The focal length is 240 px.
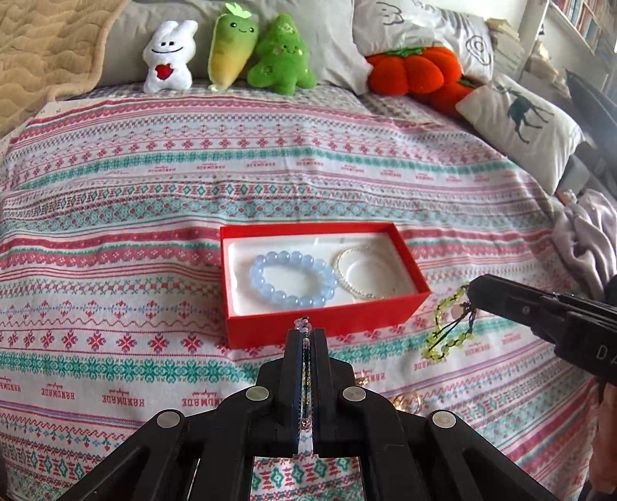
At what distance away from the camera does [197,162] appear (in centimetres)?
37.9

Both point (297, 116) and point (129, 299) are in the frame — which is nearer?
point (129, 299)

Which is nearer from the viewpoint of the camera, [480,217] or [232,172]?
[232,172]

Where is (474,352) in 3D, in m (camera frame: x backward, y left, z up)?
(-0.271, -0.189, -0.107)

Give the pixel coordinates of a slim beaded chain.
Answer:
(305, 362)

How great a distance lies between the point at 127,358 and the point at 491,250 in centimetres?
49.7

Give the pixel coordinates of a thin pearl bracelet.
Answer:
(361,274)

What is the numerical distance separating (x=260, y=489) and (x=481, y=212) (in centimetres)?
53.5

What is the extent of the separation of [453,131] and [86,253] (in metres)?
0.674

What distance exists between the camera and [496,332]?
11.58 inches

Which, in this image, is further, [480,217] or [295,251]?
[480,217]

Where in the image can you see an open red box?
(328, 322)

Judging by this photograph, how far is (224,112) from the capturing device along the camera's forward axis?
0.422 m

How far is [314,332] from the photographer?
0.116 metres

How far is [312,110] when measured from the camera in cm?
47.7

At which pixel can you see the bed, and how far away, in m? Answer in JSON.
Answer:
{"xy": [154, 185], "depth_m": 0.310}

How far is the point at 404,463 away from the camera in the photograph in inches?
1.93

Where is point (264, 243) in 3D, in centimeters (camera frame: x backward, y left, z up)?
(-26.7, 4.2, 1.5)

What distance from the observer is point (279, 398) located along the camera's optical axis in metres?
0.078

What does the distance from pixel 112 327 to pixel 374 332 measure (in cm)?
24.9

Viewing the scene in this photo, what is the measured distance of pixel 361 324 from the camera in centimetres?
25.7

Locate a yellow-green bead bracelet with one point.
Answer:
[449, 328]

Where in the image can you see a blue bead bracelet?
(293, 278)
